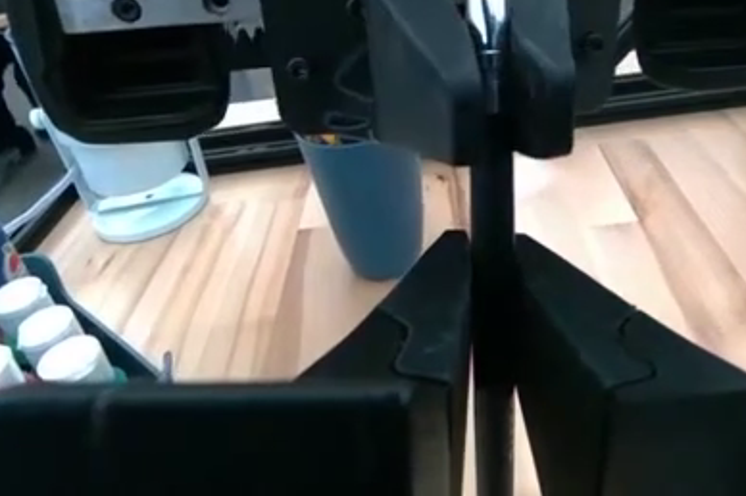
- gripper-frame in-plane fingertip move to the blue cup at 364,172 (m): left by 0.055; down by 0.091
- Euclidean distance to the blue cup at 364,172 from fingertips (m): 0.297
